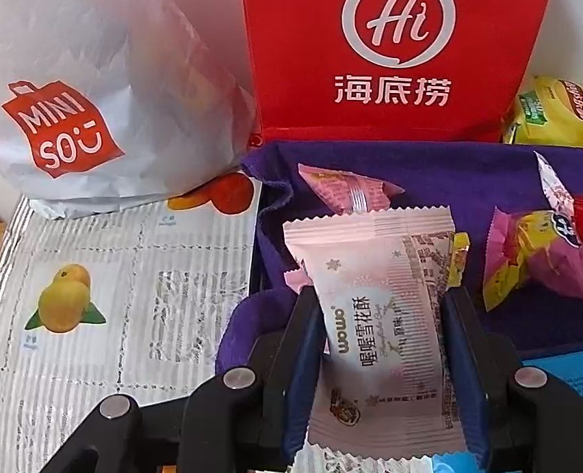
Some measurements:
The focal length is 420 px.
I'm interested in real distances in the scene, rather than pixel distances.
<question>dist the point at <232, 246> to the point at <303, 353>?</question>
<answer>0.266 meters.</answer>
<question>dist the point at <49, 205> to the point at <512, 73>?</question>
<answer>0.443 meters.</answer>
<question>dist the point at <227, 210> to the point at <198, 133>?</question>
<answer>0.072 meters.</answer>
<question>What's the distance to the point at <227, 210> from the camera position?</question>
<answer>0.372 meters.</answer>
